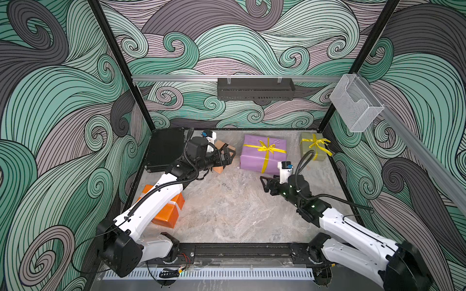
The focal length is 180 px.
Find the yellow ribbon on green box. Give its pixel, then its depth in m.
(317, 143), 1.062 m
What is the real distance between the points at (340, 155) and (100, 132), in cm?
128.3
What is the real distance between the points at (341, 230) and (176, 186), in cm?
49.2
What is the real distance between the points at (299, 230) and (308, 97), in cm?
76.1
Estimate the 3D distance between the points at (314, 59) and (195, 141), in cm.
78.0
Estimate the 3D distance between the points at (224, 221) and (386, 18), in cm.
114.3
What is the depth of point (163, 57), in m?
0.898
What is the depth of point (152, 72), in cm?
96.3
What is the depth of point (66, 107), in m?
0.609
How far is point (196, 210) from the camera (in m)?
0.877
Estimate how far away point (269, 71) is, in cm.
96.6
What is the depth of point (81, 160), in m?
0.680
